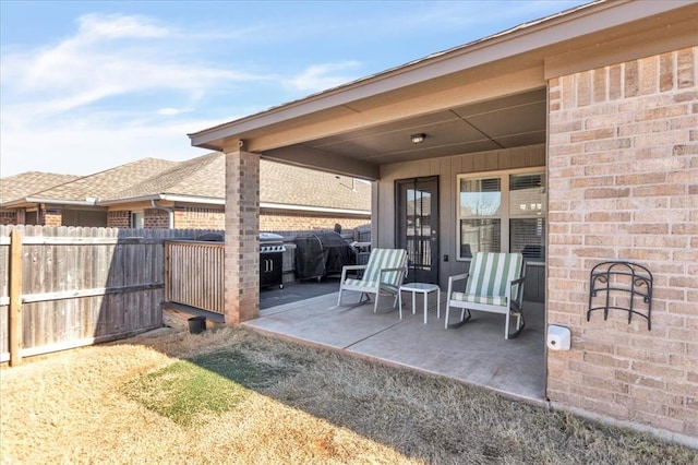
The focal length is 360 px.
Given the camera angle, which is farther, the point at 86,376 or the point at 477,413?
the point at 86,376

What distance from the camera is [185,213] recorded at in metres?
10.2

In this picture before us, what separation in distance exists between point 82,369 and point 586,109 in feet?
18.2

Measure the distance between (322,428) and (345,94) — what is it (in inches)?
116

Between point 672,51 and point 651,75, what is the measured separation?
0.50ft

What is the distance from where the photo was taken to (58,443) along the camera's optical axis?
2.62 meters

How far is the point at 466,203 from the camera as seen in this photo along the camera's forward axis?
22.6ft

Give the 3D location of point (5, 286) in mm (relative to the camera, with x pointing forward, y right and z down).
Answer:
(4754, -4496, 708)

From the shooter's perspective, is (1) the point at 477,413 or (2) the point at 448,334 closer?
(1) the point at 477,413

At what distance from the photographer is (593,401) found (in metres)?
2.54

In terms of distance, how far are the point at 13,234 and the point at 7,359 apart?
5.40 ft

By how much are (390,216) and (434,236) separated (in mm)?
1061

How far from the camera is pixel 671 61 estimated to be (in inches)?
88.8

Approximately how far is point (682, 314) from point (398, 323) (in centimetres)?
311

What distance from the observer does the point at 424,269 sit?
24.4 feet

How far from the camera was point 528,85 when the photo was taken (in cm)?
290

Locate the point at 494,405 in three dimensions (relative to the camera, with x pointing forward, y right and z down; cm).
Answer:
(279, 112, 133)

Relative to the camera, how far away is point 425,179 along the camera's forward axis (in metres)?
7.31

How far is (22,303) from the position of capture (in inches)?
193

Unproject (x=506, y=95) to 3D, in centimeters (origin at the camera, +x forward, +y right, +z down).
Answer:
(305, 133, -115)

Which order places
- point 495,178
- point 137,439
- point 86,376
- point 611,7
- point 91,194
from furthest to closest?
point 91,194
point 495,178
point 86,376
point 137,439
point 611,7

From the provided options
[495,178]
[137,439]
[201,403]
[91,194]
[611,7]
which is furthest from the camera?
[91,194]

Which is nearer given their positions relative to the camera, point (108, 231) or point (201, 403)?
point (201, 403)
